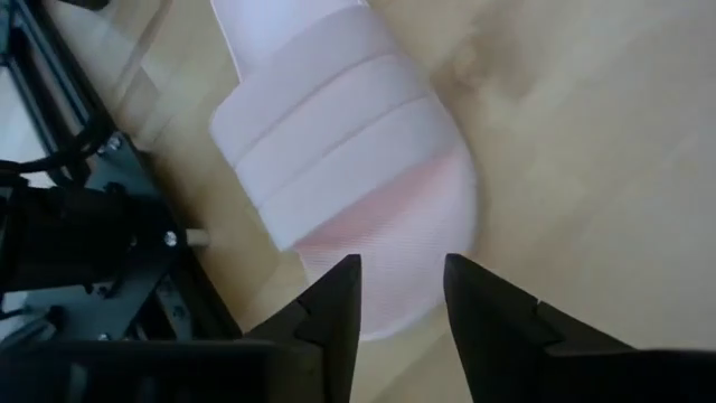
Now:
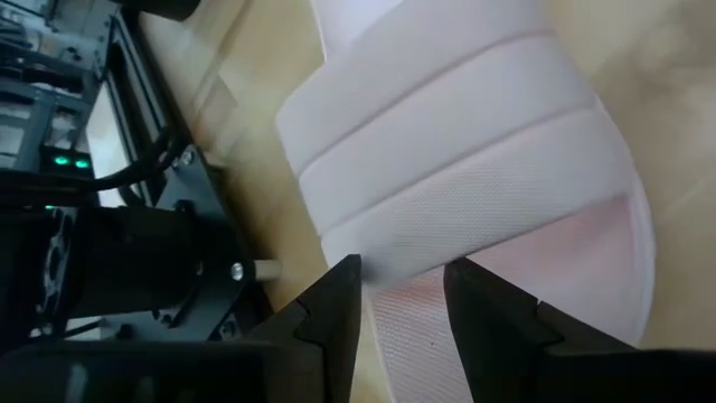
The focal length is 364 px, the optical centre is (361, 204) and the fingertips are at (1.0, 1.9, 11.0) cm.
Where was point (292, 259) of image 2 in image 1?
[220, 228]
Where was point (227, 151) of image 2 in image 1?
[154, 137]
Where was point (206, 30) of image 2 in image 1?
[124, 23]
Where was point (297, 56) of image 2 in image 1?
[213, 57]
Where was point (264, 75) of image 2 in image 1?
[186, 71]
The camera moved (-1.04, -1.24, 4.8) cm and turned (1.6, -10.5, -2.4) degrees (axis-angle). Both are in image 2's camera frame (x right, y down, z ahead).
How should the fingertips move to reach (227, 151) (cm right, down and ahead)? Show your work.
Match in image 1: (154, 137)
Lens distortion: small, but the point shifts too little to triangulate reliably
Estimated depth ≈ 24.5 cm
Right of the camera = (x - centre x) × depth / focal length = (227 - 361) × 24.5 / 364 = -9.0 cm
Down from the camera = (y - centre y) × depth / focal length = (151 - 204) × 24.5 / 364 = -3.6 cm
Offset = (right, down, depth) - fingertips = (-9.0, -3.6, 24.5) - (1.0, 1.9, 11.0) = (-10.0, -5.5, 13.5) cm
Would the fingertips close on that exact spot? no
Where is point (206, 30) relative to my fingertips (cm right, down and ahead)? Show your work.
Match in image 1: (124, 23)
Lens distortion: small, but the point shifts too little to triangulate reliably
Estimated depth ≈ 28.3 cm
Right of the camera ≈ -12.2 cm
Down from the camera ≈ -13.7 cm
Offset = (right, down, depth) - fingertips = (-12.2, -13.7, 28.3) - (1.0, 1.9, 11.0) = (-13.2, -15.6, 17.3) cm
Would the fingertips close on that exact spot? no
